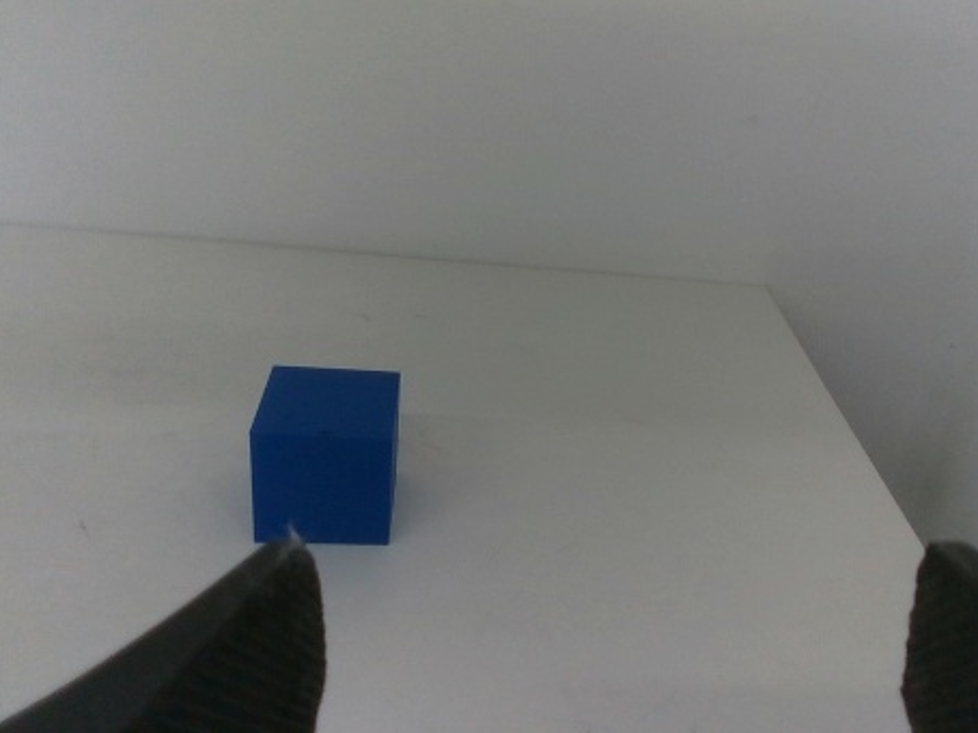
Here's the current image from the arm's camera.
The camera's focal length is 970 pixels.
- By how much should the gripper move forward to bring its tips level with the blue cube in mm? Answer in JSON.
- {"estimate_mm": 225}
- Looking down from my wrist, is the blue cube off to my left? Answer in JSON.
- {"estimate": true}
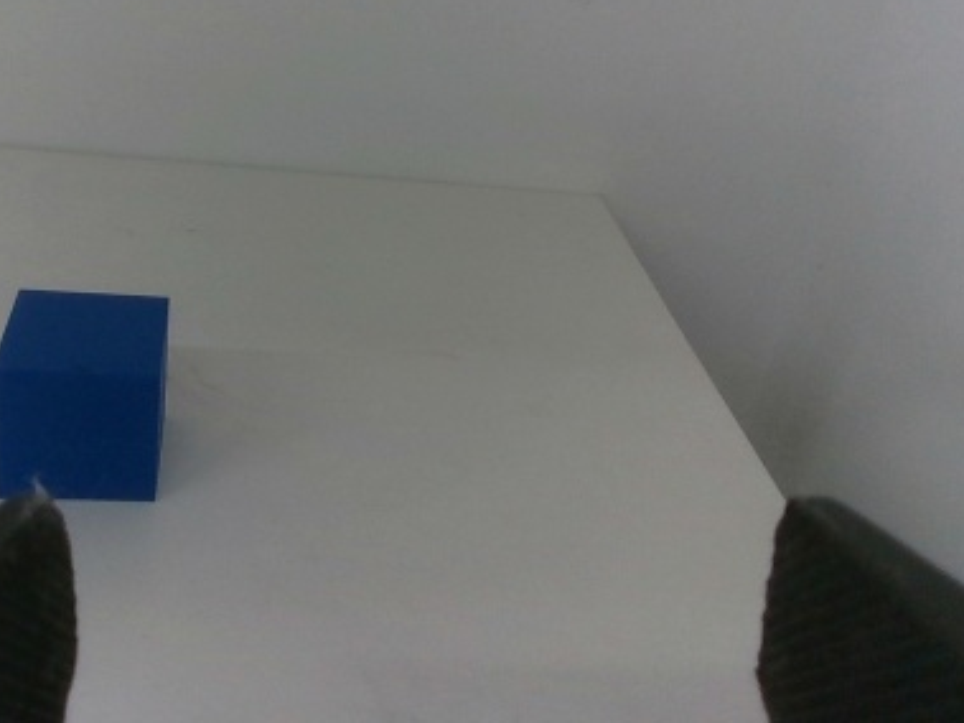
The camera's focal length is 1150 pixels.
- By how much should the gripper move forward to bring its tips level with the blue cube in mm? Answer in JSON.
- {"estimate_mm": 226}
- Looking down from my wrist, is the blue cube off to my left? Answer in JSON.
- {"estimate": true}
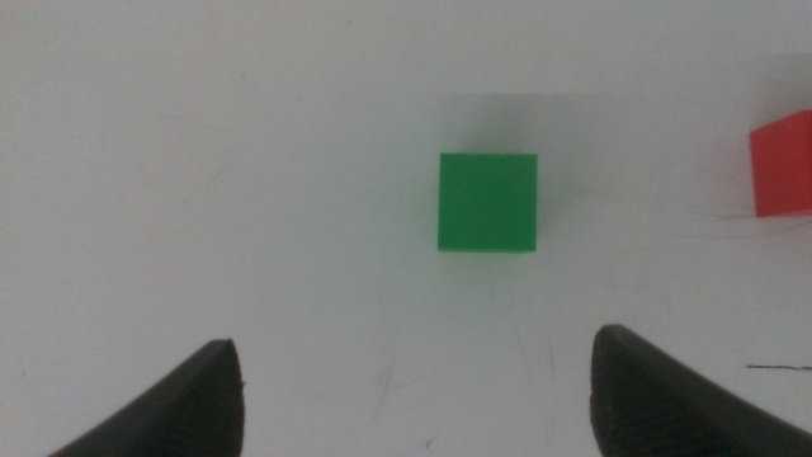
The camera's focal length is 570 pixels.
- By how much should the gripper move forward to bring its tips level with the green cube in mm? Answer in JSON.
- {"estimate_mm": 168}
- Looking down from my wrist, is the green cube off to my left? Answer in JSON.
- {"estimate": false}
